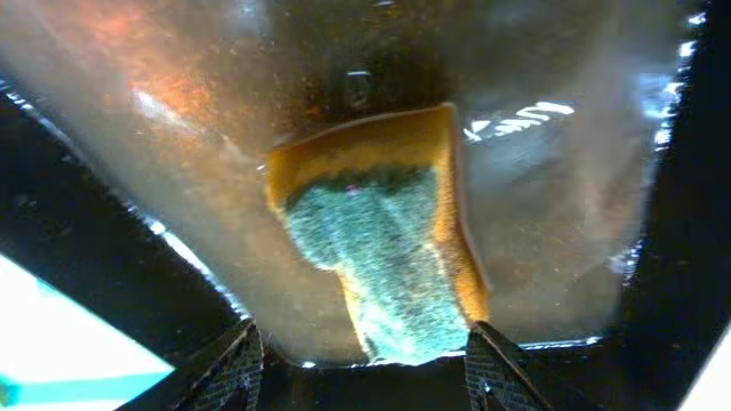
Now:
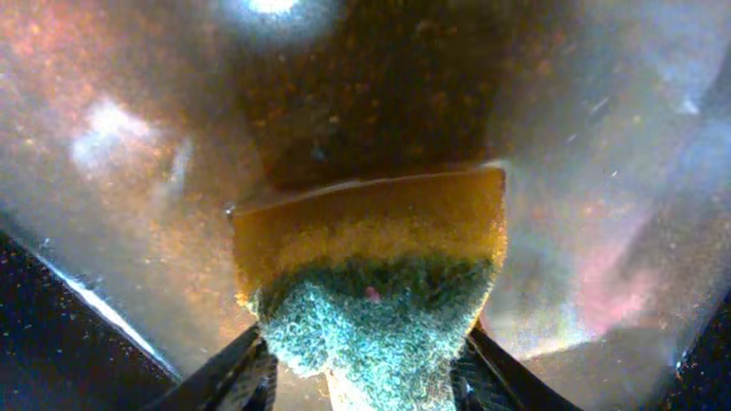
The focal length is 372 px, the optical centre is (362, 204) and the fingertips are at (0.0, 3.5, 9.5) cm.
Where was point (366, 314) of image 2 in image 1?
[350, 206]
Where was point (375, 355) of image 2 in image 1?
[361, 239]
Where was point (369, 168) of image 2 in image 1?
[357, 114]
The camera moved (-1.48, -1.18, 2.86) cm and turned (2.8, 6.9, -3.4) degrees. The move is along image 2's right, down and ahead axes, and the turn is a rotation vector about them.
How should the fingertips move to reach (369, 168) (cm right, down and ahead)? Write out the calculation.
In image 1: (357, 114)
Lens distortion: small
With the camera's turn undone = (357, 114) rotated by (-2.8, -6.9, 3.4) degrees = (317, 131)
Disparity in x = 317 - 369 = -52 px
Pixels from centre = 317 - 362 = -45 px
Depth = (focal length * move right - pixels from centre * move ahead) / disparity = (372 * (-1.48) - (-45) * 2.86) / (-52) = (-550.56 - (-128.7)) / (-52) = -421.86 / (-52) = 8.1 cm
Right of the camera = (x - centre x) * depth / focal length = (369 - 362) * 8.1 / 372 = 0.2 cm
Down from the camera = (y - centre y) * depth / focal length = (168 - 204) * 8.1 / 372 = -0.8 cm
From the fingertips = (right, down, depth) - fingertips = (0.2, -0.8, 8.1) - (0.0, 3.5, 9.5) = (0.2, -4.3, -1.4) cm
Between the fingers? no
